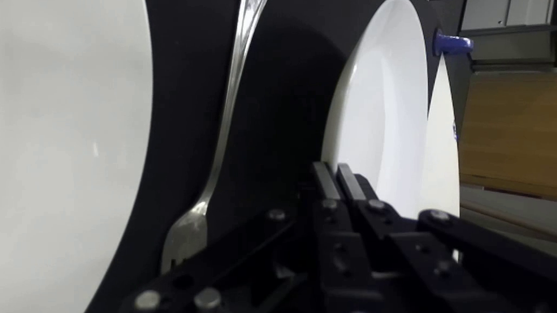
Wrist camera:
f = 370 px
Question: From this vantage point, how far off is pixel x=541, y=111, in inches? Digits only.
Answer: 127

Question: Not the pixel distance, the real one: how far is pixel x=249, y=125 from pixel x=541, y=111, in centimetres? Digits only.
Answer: 378

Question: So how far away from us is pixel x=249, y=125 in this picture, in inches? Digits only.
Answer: 8

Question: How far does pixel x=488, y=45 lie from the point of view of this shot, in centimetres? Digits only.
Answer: 319

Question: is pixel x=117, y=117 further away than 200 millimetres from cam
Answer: no

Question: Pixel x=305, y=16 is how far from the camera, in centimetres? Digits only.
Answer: 22

